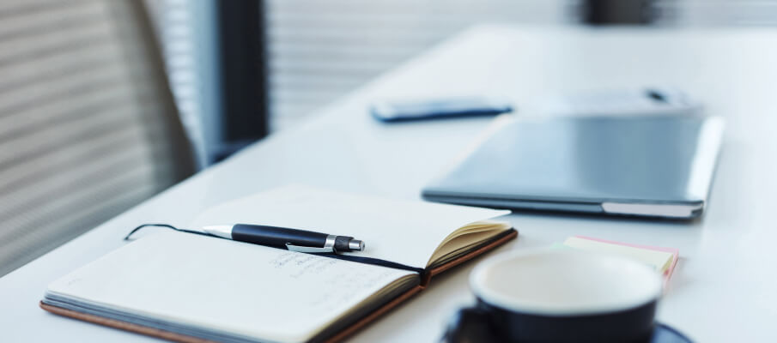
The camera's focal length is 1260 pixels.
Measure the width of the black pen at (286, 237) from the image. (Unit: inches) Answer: 0.5
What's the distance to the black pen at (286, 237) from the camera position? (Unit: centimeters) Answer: 88.6
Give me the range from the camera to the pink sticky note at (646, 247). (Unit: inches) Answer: 35.4
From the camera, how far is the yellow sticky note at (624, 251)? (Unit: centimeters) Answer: 88.4
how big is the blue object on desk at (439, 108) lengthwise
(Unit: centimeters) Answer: 15.1
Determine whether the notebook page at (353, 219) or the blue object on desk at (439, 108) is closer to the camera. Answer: notebook page
